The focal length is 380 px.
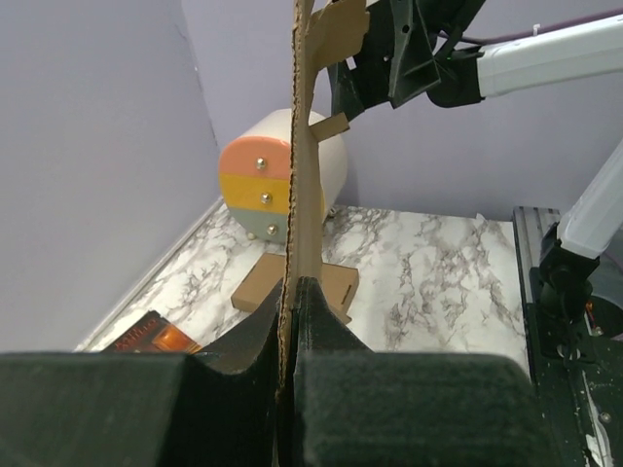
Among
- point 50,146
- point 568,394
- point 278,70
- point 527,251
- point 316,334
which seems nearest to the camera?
point 316,334

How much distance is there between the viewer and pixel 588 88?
691 millimetres

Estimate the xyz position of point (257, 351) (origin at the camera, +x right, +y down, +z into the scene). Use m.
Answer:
(-0.012, 0.023, 0.077)

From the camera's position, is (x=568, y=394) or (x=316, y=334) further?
(x=568, y=394)

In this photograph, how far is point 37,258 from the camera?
0.599 meters

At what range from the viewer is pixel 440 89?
1.533 ft

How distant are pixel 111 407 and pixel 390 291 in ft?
2.296

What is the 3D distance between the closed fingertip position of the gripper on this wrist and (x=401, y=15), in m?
0.342

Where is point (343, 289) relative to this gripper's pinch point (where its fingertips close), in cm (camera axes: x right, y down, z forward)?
(5.7, 7.1, 52.8)

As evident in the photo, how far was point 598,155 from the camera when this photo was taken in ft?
2.473

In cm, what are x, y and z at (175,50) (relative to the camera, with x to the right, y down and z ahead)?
(-30.7, -41.5, 83.2)

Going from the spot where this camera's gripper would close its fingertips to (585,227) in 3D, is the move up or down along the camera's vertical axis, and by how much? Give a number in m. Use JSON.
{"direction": "up", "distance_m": 0.034}

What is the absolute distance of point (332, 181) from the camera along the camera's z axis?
0.753 metres

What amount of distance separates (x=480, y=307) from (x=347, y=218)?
368 mm

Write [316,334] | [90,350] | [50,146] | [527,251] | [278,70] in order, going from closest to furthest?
[316,334] < [50,146] < [90,350] < [527,251] < [278,70]

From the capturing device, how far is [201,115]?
942 millimetres

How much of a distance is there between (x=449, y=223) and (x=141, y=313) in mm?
669

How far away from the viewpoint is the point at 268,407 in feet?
0.199

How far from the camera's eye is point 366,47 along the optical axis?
0.429 meters

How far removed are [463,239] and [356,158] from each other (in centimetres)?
31.4

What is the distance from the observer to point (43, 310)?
24.30 inches

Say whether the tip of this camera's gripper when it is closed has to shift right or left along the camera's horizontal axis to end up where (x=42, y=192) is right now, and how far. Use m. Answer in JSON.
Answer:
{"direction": "left", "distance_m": 0.422}

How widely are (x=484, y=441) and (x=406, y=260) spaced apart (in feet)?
2.508

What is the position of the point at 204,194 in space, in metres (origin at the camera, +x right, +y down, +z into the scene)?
(-0.287, -0.116, 0.995)

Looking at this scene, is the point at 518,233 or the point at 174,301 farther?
the point at 518,233

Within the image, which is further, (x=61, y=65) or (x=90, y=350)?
(x=90, y=350)

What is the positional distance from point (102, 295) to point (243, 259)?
0.279 m
